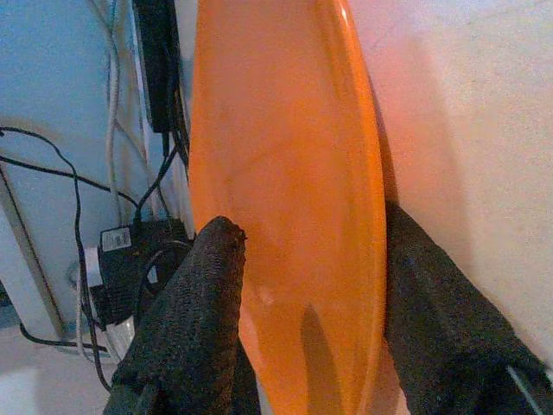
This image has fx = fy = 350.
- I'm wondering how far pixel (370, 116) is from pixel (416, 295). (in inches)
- approximately 1.7 inches
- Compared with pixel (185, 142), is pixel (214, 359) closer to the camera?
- yep
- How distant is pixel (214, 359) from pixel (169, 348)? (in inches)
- approximately 0.3 inches
